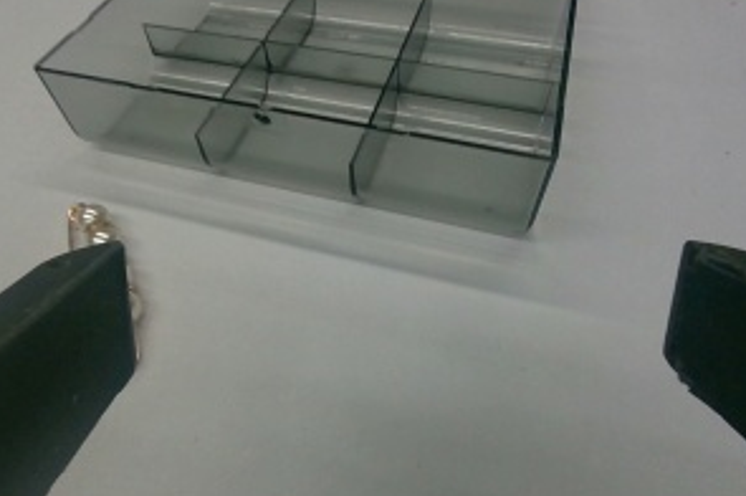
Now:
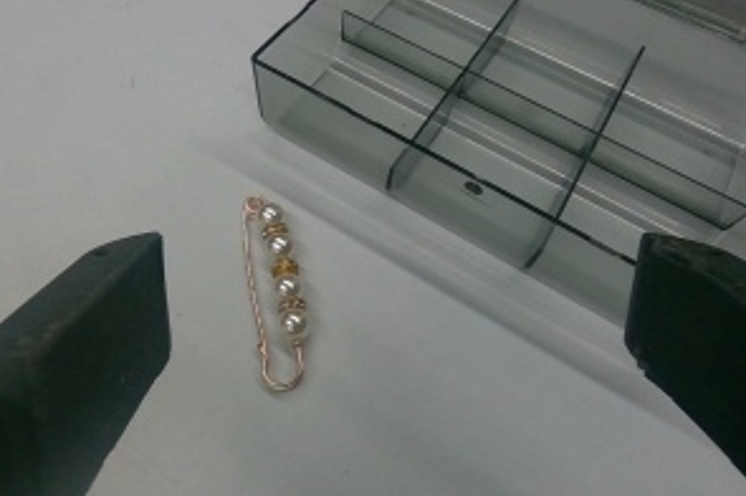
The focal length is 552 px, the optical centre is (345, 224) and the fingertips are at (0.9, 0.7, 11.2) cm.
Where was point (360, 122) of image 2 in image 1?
[159, 95]
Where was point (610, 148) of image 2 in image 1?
[422, 74]
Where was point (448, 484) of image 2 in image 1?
[311, 420]
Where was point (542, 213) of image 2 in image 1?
[351, 123]
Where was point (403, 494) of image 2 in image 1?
[262, 443]
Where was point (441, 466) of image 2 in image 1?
[300, 405]
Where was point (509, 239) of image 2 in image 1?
[339, 176]
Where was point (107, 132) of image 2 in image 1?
out of view
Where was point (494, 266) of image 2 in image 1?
[330, 208]
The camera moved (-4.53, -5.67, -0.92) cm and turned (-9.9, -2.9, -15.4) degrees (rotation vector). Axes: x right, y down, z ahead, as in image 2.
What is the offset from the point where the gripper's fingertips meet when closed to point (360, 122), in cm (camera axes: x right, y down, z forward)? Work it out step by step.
In image 1: (159, 95)
Lens distortion: small
Without the rotation = (159, 95) rotated by (9.9, 2.9, 15.4) degrees = (234, -52)
Disparity in y = -52 - 122 = -174 px
Pixels from centre = -52 - 224 = -276 px
Depth = (focal length × move down - pixels from centre × move ahead) / disparity = (552 × (-5.67) - (-276) × (-0.92)) / (-174) = (-3129.84 - 253.92) / (-174) = -3383.76 / (-174) = 19.4 cm
Right of the camera = (x - centre x) × depth / focal length = (360 - 345) × 19.4 / 552 = 0.5 cm
Down from the camera = (y - centre y) × depth / focal length = (122 - 224) × 19.4 / 552 = -3.6 cm
From the fingertips = (right, down, depth) - fingertips = (0.5, -3.6, 19.4) - (0.9, 0.7, 11.2) = (-0.4, -4.3, 8.2) cm
Would closing now pinch that exact spot? no
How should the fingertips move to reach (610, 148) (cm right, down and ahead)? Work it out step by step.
In image 1: (422, 74)
Lens distortion: small
Without the rotation = (422, 74) rotated by (9.9, 2.9, 15.4) degrees = (509, -3)
Disparity in y = -3 - 148 = -151 px
Pixels from centre = -3 - 224 = -227 px
Depth = (focal length × move down - pixels from centre × move ahead) / disparity = (552 × (-5.67) - (-227) × (-0.92)) / (-151) = (-3129.84 - 208.84) / (-151) = -3338.68 / (-151) = 22.1 cm
Right of the camera = (x - centre x) × depth / focal length = (610 - 345) × 22.1 / 552 = 10.6 cm
Down from the camera = (y - centre y) × depth / focal length = (148 - 224) × 22.1 / 552 = -3.0 cm
From the fingertips = (right, down, depth) - fingertips = (10.6, -3.0, 22.1) - (0.9, 0.7, 11.2) = (9.7, -3.7, 10.9) cm
Would closing now pinch that exact spot? no
